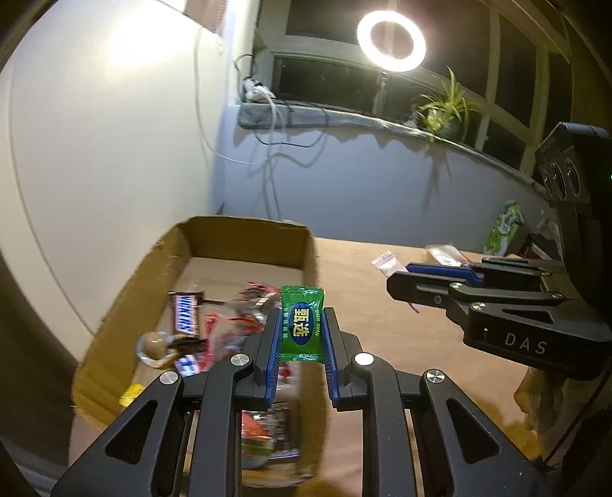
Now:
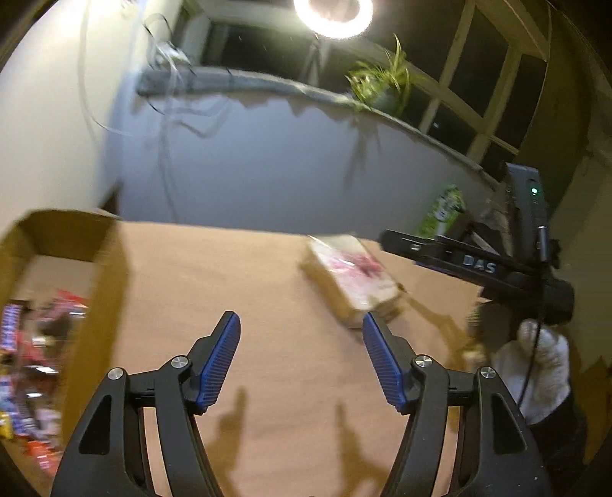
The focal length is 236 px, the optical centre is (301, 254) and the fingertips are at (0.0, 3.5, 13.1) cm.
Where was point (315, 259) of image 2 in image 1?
[434, 260]
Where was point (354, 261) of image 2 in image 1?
[460, 261]
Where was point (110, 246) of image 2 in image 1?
[312, 242]
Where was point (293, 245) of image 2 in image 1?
[414, 253]
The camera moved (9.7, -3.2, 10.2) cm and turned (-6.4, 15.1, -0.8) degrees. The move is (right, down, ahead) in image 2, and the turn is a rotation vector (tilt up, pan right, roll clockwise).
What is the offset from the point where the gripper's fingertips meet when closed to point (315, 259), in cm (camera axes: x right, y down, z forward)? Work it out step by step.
Match in image 1: (434, 260)
Lens distortion: too large to triangulate
Depth by eye ≈ 25.4 cm
Right of the camera = (x - centre x) · depth / focal length = (315 - 301) · 25.4 / 236 = 1.5 cm
Down from the camera = (y - centre y) · depth / focal length = (259 - 254) · 25.4 / 236 = 0.5 cm
From the fingertips = (right, down, depth) - fingertips = (1.5, 0.5, 25.4) - (0.0, 3.5, 13.1) = (1.5, -3.0, 12.3) cm
Between the fingers? no
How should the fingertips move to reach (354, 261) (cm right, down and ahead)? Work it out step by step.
Match in image 1: (460, 261)
Lens distortion: too large to triangulate
Depth by eye ≈ 26.0 cm
Right of the camera = (x - centre x) · depth / focal length = (354 - 301) · 26.0 / 236 = 5.8 cm
Down from the camera = (y - centre y) · depth / focal length = (261 - 254) · 26.0 / 236 = 0.8 cm
From the fingertips = (right, down, depth) - fingertips = (5.8, 0.8, 26.0) - (0.0, 3.5, 13.1) = (5.8, -2.7, 12.9) cm
Between the fingers? no
